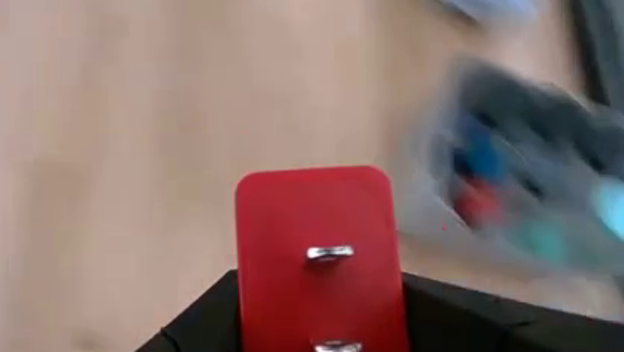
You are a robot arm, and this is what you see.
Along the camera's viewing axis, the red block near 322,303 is 0.08 metres out.
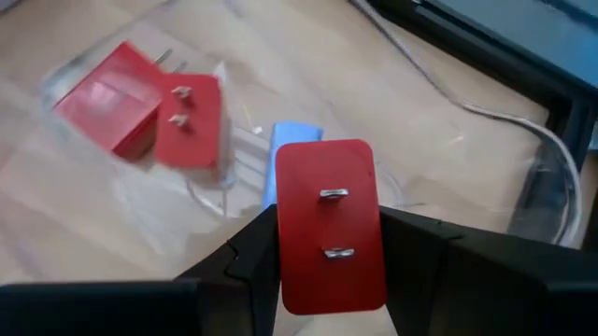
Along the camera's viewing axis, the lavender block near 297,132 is 0.16 metres out.
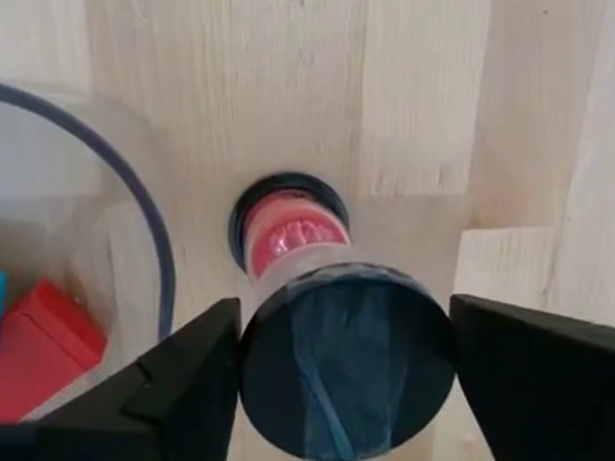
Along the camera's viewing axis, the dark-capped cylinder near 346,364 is 0.10 metres out.
